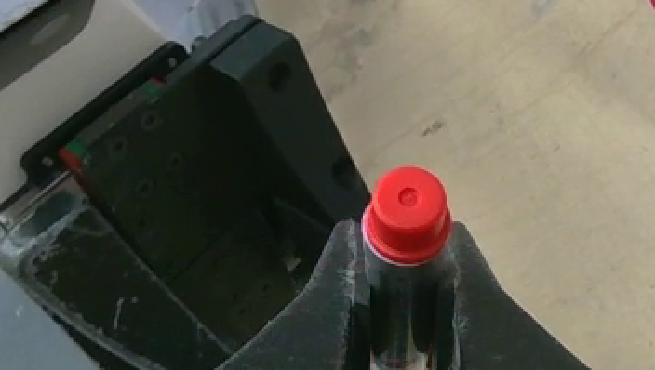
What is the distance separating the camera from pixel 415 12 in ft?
1.638

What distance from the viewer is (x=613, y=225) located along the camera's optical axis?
1.064 ft

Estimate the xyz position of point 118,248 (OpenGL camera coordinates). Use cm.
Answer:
(-4.7, -1.4, -19.1)

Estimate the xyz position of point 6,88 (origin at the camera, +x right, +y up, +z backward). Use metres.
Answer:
(-0.071, 0.022, -0.187)

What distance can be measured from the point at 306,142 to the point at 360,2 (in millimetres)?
363

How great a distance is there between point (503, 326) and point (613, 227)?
24.8cm

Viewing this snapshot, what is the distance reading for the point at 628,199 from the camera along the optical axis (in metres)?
0.324

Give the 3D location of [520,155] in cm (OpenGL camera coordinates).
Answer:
(9.3, 1.4, -38.2)

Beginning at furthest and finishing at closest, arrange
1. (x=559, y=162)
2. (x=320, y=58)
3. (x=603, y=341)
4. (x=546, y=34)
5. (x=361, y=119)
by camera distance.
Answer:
(x=320, y=58) → (x=361, y=119) → (x=546, y=34) → (x=559, y=162) → (x=603, y=341)

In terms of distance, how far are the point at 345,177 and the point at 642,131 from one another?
0.562ft

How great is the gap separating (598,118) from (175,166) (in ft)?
0.712

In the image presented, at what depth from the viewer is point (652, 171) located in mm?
320

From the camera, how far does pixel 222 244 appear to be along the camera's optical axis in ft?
0.740

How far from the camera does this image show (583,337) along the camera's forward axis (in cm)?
31.6

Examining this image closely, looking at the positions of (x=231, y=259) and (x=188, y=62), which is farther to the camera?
(x=231, y=259)

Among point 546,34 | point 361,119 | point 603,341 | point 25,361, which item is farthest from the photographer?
point 25,361

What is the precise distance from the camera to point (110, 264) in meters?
0.190

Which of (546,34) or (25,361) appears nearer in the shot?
(546,34)

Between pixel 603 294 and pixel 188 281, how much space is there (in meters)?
0.176

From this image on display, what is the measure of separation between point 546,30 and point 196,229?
250mm

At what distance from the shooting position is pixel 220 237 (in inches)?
8.83

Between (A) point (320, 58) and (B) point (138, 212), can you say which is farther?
(A) point (320, 58)

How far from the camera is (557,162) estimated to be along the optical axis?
36.2 cm
